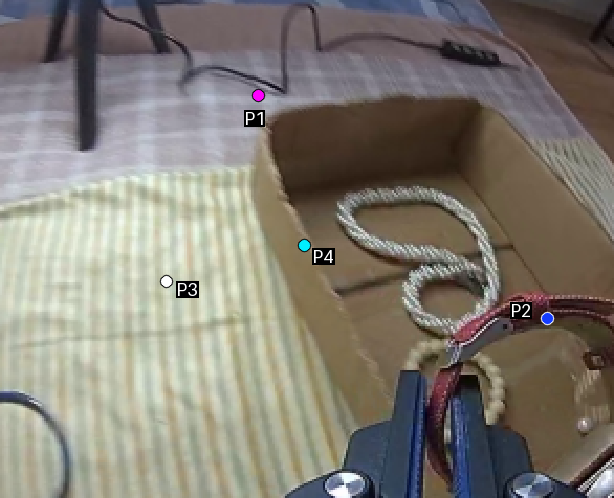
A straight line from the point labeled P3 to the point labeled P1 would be nineteen centimetres long.
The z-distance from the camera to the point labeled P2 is eleven centimetres.
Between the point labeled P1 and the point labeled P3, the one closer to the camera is the point labeled P3.
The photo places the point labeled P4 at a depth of twenty-two centimetres.
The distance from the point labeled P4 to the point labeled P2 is twelve centimetres.
